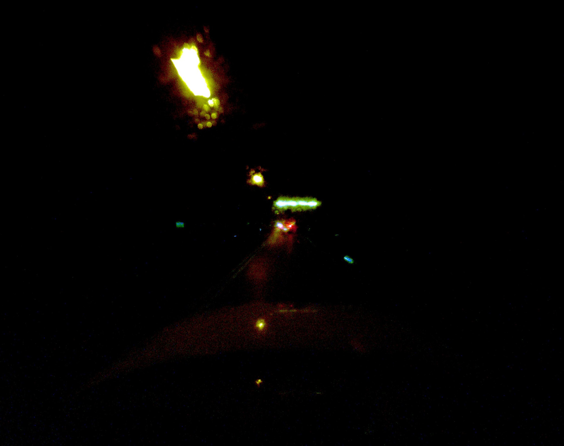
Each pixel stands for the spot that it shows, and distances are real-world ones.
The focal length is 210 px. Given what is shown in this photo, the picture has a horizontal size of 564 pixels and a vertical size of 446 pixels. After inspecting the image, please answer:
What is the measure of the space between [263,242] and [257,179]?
489cm

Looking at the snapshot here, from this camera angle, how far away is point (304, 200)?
1498 inches

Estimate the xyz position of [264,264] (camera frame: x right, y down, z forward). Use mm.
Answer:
(-838, 1606, 8062)

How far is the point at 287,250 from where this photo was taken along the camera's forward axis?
3786 centimetres

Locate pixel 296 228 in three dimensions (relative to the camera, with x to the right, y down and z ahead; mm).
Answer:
(1943, 1267, 38123)

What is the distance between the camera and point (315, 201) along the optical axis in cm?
3801

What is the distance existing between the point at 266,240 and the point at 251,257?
916cm

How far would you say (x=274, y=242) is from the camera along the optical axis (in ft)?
125

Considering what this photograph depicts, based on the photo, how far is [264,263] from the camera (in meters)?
8.02

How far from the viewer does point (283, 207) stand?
125ft

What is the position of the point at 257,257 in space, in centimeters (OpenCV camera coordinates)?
(-132, 161, 977)

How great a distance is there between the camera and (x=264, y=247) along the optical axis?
43.6 ft

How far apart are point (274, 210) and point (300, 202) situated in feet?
16.4

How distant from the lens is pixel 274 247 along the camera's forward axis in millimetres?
37965

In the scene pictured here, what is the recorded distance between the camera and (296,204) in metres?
38.1
